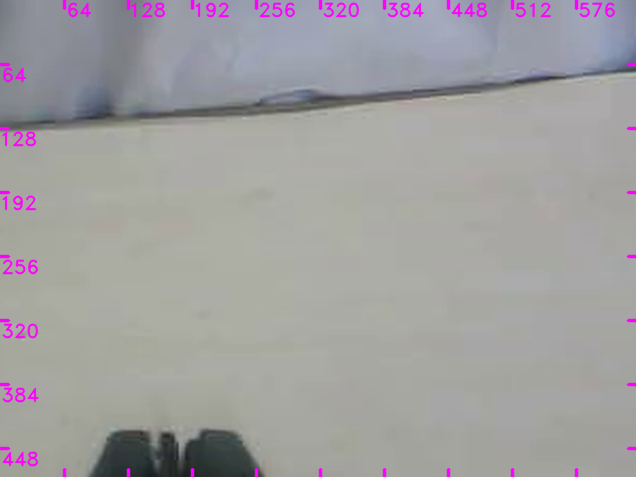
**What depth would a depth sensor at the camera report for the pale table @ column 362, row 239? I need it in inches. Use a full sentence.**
The pale table @ column 362, row 239 lies at roughly 20 inches from the camera.

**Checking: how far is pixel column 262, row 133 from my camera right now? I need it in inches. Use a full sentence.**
From the lens, pixel column 262, row 133 is about 24 inches away.

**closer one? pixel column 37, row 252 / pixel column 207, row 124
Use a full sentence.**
Depth-wise, of pixel column 37, row 252 and pixel column 207, row 124, the nearer is pixel column 37, row 252.

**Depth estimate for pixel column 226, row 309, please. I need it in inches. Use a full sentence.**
Pixel column 226, row 309 lies at roughly 18 inches from the camera.

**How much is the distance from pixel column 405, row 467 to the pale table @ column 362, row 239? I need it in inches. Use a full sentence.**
Taking depth into account, pixel column 405, row 467 and the pale table @ column 362, row 239 are 6 inches apart.

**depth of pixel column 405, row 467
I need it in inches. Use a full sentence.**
Seen from the camera, pixel column 405, row 467 lies at a depth of 15 inches.

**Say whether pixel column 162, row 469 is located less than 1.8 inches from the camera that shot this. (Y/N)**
N

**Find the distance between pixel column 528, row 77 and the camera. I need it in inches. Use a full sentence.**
Measured from the camera, pixel column 528, row 77 is 26 inches away.

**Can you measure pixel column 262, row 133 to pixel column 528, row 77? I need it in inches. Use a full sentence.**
The direct distance between pixel column 262, row 133 and pixel column 528, row 77 works out to 6 inches.

